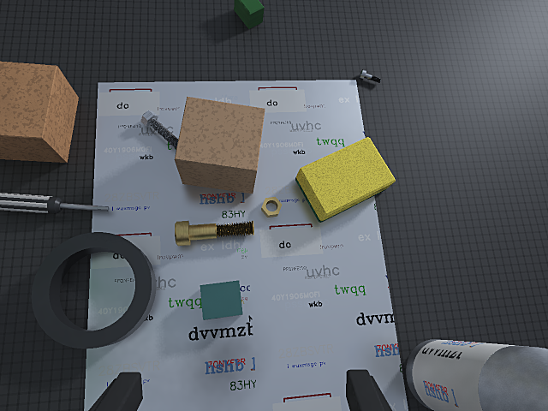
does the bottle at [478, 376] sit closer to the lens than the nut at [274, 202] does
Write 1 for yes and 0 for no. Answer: 1
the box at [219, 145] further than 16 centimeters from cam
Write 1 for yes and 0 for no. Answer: 1
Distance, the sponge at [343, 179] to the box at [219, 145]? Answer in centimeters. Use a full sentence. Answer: From the sponge at [343, 179] to the box at [219, 145] it is 13.5 centimeters.
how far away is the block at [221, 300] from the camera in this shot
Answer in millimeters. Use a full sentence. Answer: Relative to the camera, the block at [221, 300] sits at a depth of 379 millimeters.
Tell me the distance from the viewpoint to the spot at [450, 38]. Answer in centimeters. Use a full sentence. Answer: The distance from the camera to the spot at [450, 38] is 52.8 centimeters.
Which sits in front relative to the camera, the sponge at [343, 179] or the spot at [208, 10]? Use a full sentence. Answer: From the camera's viewpoint, the closer of the sponge at [343, 179] and the spot at [208, 10] is the sponge at [343, 179].
